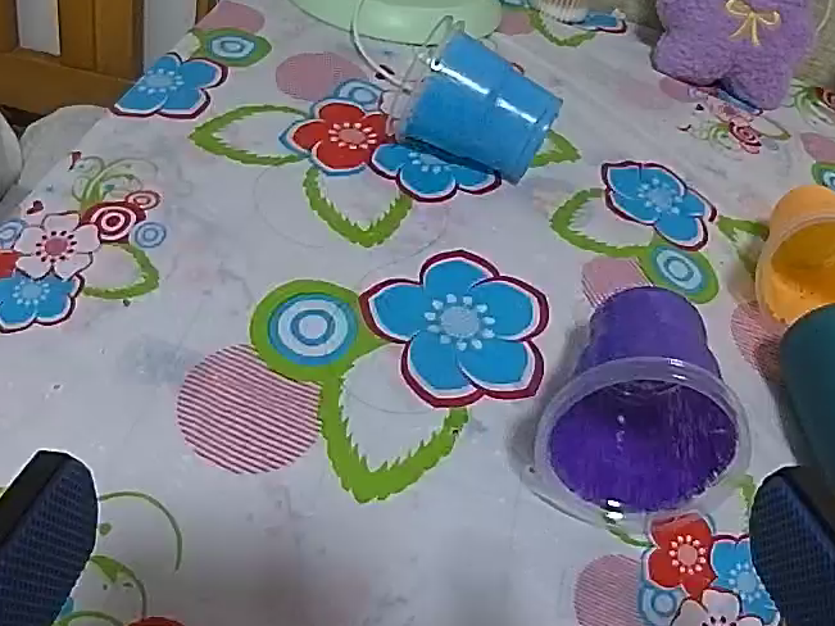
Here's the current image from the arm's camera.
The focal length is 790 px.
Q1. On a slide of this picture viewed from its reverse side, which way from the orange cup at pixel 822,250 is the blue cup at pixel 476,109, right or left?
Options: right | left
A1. right

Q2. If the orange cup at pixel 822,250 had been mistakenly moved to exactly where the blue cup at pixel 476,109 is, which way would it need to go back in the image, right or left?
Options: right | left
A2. right

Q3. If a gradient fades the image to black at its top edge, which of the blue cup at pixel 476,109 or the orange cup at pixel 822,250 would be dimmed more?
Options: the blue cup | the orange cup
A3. the blue cup

